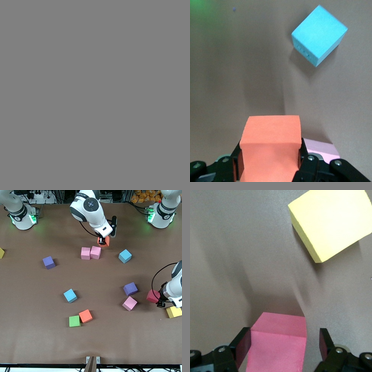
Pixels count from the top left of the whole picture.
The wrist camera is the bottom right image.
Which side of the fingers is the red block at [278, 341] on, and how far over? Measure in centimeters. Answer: 0.5 to the left
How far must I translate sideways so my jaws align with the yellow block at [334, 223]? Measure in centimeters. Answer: 4.5 to the right
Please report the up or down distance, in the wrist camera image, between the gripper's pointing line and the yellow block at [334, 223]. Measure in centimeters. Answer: 11.7 up
